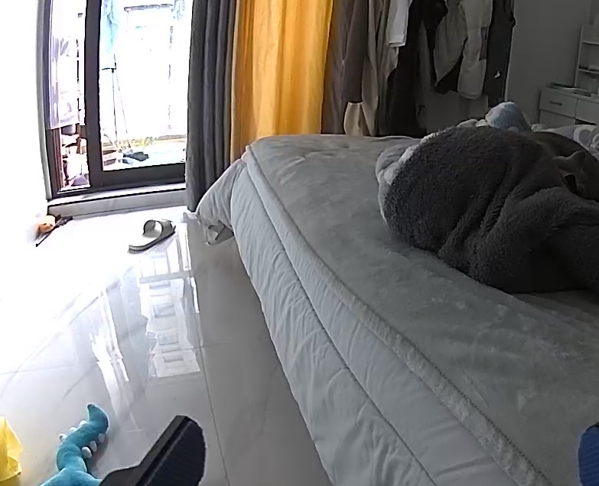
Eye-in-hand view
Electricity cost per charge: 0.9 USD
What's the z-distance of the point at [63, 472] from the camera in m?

0.69 meters

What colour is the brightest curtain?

It is yellow-orange.

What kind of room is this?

It is a bedroom.

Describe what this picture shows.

A bed with a dark fluffy bundle on it stands beside a shiny tiled floor, with curtains, a glass door and hanging clothes behind.

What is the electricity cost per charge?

0.9 USD

